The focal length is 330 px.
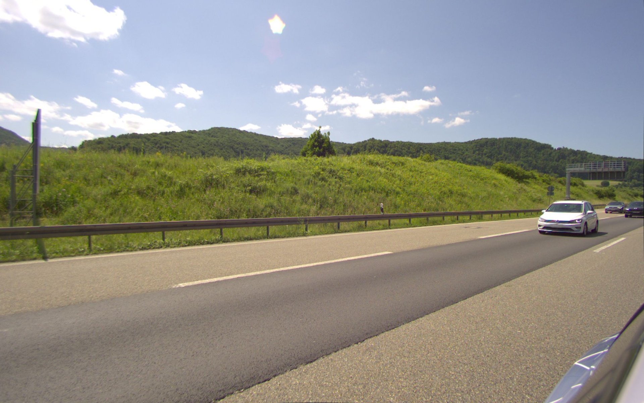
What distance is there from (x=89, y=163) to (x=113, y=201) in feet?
9.97

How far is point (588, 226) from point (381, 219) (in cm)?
923

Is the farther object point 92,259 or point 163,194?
point 163,194

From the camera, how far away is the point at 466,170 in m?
45.6

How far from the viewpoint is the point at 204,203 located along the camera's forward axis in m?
15.3

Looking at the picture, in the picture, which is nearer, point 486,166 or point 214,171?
point 214,171

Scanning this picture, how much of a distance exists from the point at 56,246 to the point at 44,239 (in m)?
0.64

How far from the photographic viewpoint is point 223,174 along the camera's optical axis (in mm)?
17755

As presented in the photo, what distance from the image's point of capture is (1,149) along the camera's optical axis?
13828 mm

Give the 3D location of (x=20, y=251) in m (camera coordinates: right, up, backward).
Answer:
(-7.41, -1.29, -8.32)

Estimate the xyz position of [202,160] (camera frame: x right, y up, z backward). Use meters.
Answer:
(-6.63, 2.08, -19.14)

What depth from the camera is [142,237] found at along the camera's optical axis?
465 inches

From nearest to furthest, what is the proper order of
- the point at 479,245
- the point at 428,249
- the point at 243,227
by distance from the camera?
1. the point at 428,249
2. the point at 479,245
3. the point at 243,227

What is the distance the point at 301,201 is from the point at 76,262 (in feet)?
41.4

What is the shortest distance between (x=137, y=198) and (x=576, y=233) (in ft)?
63.0

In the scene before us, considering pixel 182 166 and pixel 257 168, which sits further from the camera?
pixel 257 168

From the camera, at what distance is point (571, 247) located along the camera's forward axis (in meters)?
10.6

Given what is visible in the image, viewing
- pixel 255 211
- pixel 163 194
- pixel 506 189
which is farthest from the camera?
pixel 506 189

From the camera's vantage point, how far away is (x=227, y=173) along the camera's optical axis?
18.6 meters

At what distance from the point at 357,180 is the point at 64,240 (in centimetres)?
1801

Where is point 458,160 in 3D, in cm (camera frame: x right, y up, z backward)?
(2143, 547, -5065)

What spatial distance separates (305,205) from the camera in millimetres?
18606

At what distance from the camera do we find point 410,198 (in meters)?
26.7
